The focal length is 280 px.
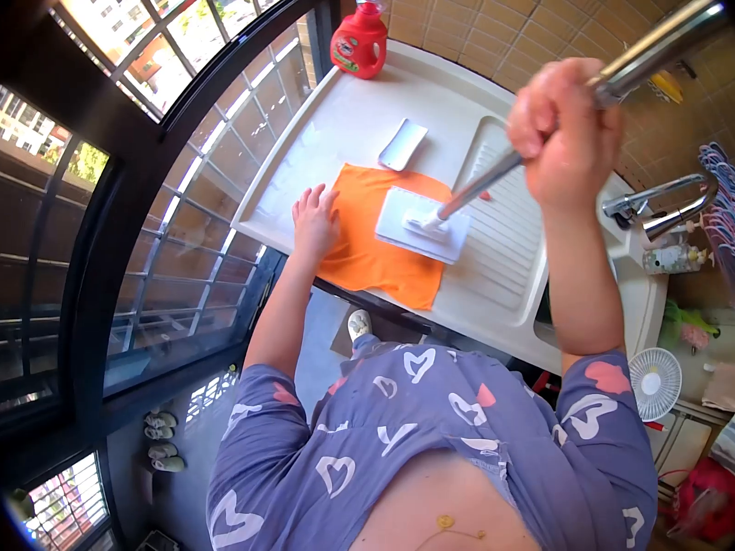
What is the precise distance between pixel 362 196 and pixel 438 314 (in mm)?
282

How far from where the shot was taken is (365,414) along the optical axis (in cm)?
29.2

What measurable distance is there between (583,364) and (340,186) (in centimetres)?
52.0

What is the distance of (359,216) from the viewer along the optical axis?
0.56m

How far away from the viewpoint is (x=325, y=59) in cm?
68.5

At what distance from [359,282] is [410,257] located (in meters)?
0.12

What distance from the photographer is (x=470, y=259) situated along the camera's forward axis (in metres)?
0.59

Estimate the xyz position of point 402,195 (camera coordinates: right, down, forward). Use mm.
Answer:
(59, -141, 480)

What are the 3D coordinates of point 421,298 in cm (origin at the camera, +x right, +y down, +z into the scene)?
(10.5, 4.5, 54.8)

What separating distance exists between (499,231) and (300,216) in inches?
17.04

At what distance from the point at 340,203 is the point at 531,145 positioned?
445 mm

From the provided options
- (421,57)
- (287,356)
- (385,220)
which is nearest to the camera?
(287,356)

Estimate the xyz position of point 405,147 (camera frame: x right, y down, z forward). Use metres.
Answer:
(0.076, -0.272, 0.552)

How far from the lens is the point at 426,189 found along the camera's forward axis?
57.1 centimetres

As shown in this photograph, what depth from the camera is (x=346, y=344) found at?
4.334 ft

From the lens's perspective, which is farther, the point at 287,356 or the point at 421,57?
the point at 421,57

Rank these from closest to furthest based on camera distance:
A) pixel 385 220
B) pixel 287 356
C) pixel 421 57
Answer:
pixel 287 356
pixel 385 220
pixel 421 57

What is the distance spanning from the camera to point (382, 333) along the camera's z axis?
1502 mm

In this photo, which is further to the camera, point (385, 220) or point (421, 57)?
point (421, 57)

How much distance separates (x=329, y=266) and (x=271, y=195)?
0.681 ft

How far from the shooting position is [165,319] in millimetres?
959

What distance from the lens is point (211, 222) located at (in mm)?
1578
